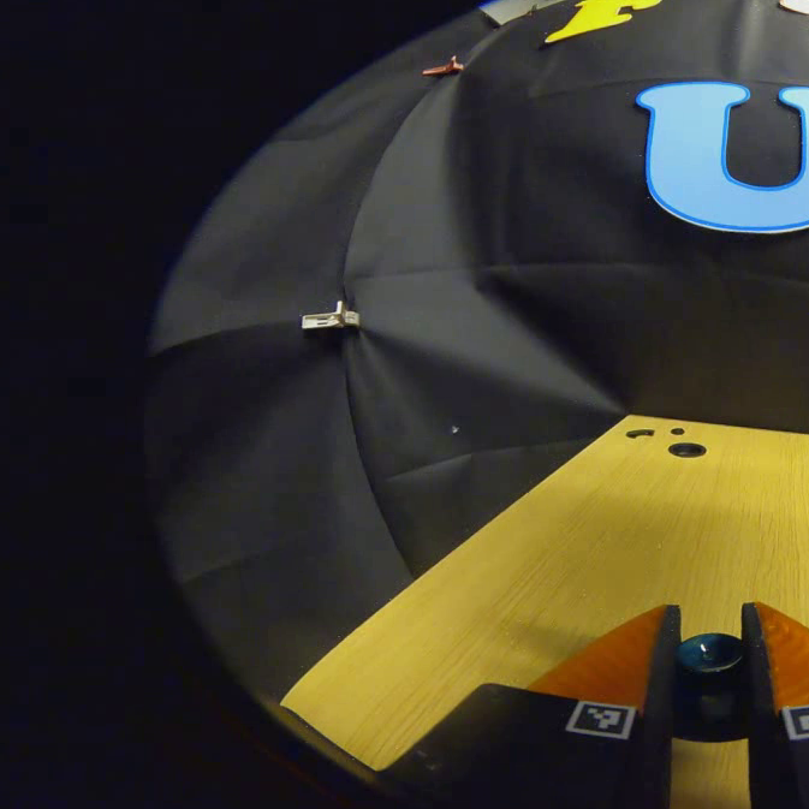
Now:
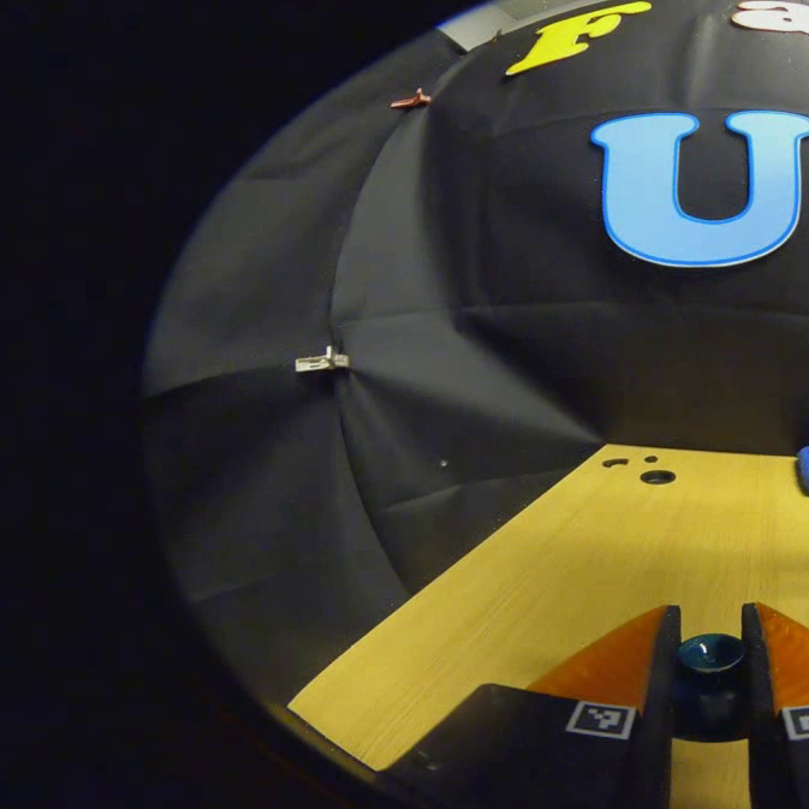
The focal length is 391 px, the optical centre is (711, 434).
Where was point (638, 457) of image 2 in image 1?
[665, 428]
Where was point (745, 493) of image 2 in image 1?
[780, 470]
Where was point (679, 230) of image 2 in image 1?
[726, 194]
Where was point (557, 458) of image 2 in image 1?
[576, 428]
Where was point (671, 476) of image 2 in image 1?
[701, 449]
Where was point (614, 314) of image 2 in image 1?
[650, 277]
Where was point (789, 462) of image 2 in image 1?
out of view
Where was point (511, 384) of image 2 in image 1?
[533, 348]
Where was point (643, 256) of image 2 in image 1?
[687, 218]
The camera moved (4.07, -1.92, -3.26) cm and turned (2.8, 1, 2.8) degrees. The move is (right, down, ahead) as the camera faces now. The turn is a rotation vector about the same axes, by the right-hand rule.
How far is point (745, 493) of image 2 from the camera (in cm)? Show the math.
In image 1: (780, 470)
Lens distortion: too large to triangulate
Estimated depth ≈ 58.7 cm
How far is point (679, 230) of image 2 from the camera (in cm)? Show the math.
In image 1: (726, 194)
Lens distortion: too large to triangulate
Estimated depth ≈ 50.0 cm
